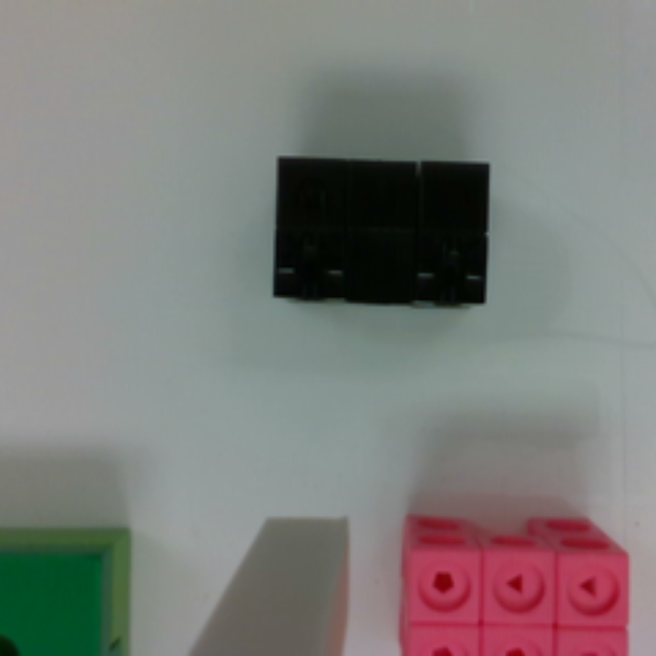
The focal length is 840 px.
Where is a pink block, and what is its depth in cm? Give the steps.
Pixel: (517, 564)
Edges: (517, 537), (517, 621)
Size in the image = 621 − 537 = 84 px
Physical size ≈ 2.2 cm
Distance from the camera = focal length × physical size / size in the image = 840 × 2.2 / 84 = 22.0 cm
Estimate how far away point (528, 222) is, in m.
0.263
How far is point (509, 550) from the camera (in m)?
0.225
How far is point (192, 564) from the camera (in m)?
0.260
